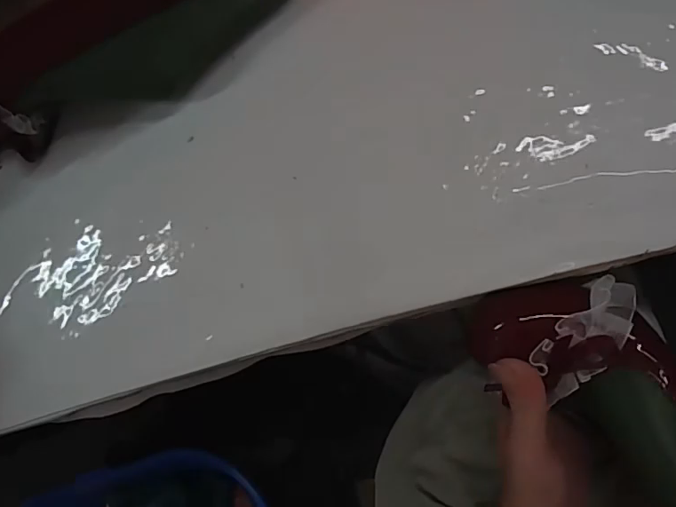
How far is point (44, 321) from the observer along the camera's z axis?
0.347 m

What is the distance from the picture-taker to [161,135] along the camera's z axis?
31.7 centimetres

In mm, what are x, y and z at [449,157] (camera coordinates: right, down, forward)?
(53, -48, 265)

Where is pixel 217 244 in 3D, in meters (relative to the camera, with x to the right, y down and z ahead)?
(-0.068, -0.007, 0.304)

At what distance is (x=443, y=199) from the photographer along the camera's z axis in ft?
0.874

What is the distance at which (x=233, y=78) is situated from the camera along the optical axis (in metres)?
0.300

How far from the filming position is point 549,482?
0.266 metres

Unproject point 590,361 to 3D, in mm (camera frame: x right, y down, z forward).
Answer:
(130, 53, 257)

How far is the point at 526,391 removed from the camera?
0.865 ft

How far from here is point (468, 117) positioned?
0.263 m

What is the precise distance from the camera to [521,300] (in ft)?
0.906

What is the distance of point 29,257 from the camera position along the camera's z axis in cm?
35.2
